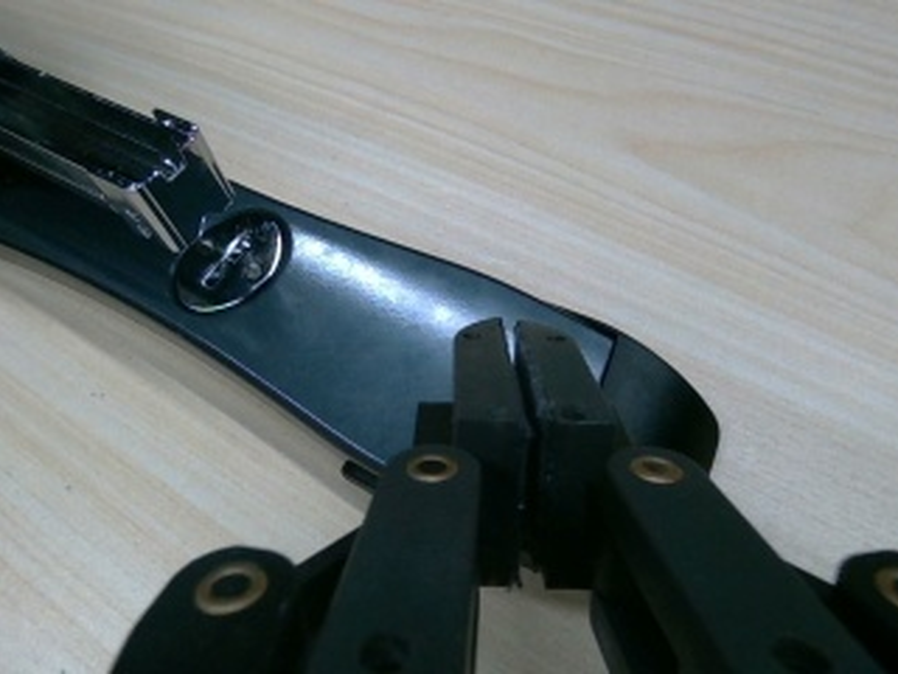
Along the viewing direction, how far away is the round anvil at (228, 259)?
I'd say 13.2 cm.
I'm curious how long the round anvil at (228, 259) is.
Best guess, 2.7 cm.
